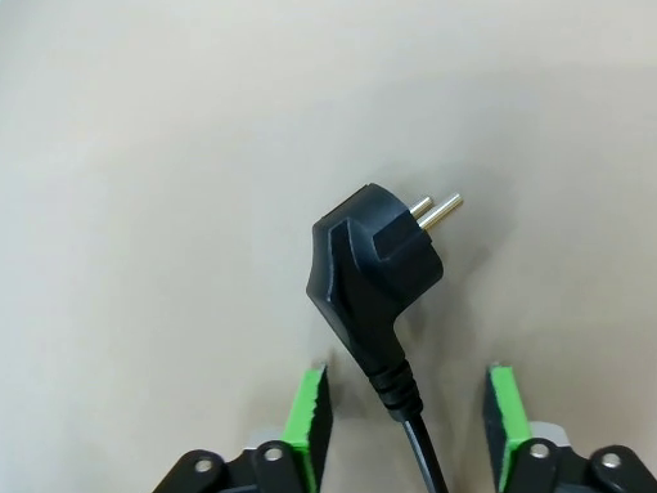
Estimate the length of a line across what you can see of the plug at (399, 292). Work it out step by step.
Real size ≈ 3.6 cm
Endpoints: (338, 336), (441, 264)
Size in the image = √((441 − 338)² + (336 − 264)²) = 126 px
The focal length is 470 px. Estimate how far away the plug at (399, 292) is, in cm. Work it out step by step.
Distance = focal length × real size / size in the image = 470 × 3.6 / 126 = 13.4 cm
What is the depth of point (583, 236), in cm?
15.3
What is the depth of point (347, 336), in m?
0.13
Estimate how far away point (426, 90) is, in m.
0.15
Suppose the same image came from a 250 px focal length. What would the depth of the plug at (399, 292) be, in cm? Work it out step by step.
Distance = focal length × real size / size in the image = 250 × 3.6 / 126 = 7.1 cm
